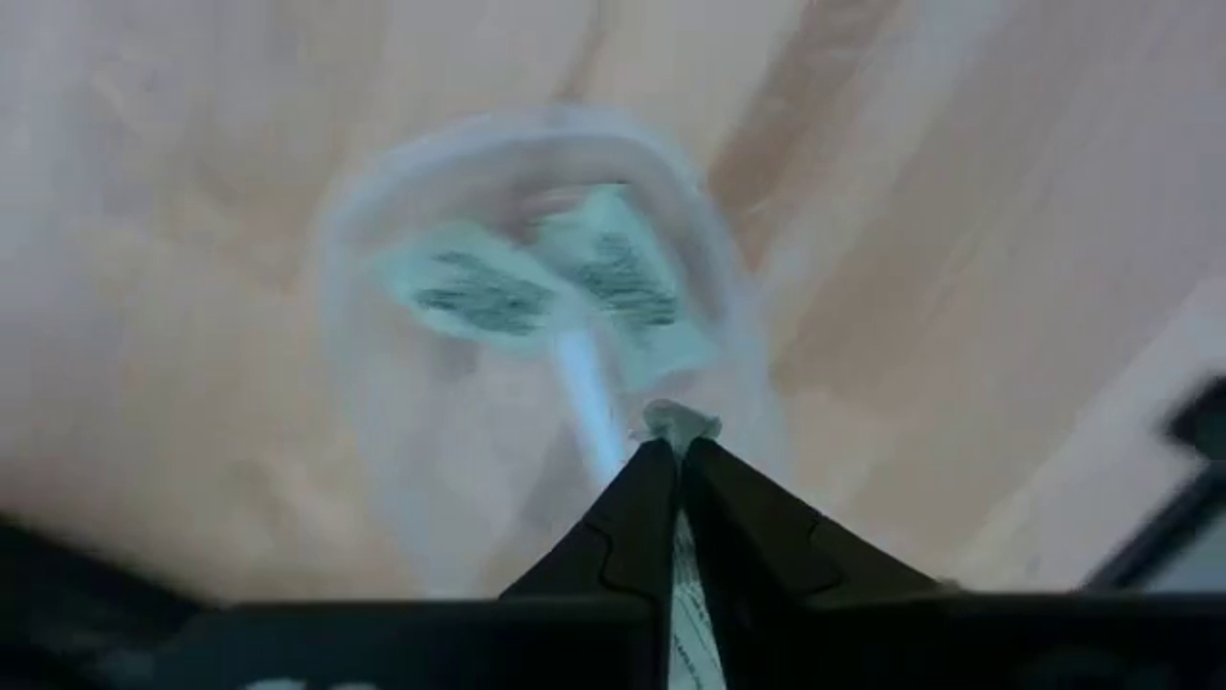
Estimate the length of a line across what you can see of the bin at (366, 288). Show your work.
Actual size ≈ 13.4 cm
Edges: (349, 407), (734, 256)
Size in the image = √((734 - 349)² + (407 - 256)²) = 414 px
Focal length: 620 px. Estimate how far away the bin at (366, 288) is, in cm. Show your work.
Depth = focal length · actual size / size in the image = 620 · 13.4 / 414 = 20.1 cm
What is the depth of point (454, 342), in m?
0.196
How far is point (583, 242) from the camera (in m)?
0.181
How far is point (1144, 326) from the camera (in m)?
0.185
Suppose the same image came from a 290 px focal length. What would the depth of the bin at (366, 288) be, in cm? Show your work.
Depth = focal length · actual size / size in the image = 290 · 13.4 / 414 = 9.4 cm
